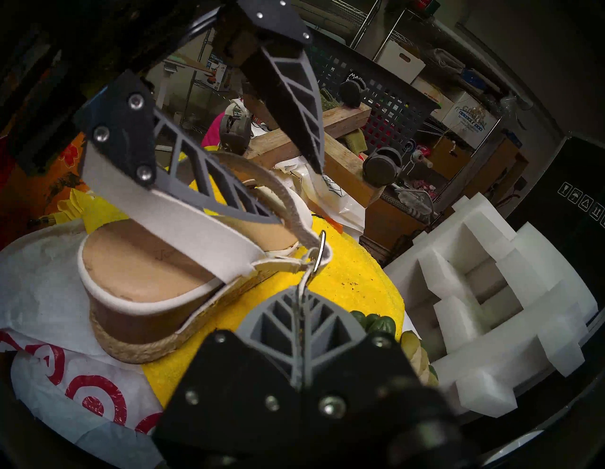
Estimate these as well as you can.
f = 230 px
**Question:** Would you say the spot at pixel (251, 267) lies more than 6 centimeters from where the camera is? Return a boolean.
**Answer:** True

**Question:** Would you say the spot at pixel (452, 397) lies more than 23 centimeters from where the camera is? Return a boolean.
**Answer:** True

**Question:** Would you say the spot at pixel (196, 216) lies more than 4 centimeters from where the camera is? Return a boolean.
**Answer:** True

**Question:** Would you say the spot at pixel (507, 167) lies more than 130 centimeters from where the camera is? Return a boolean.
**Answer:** True

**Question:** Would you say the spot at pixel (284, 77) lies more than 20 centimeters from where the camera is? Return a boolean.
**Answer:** False

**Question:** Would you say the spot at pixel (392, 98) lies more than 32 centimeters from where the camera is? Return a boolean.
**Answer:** True

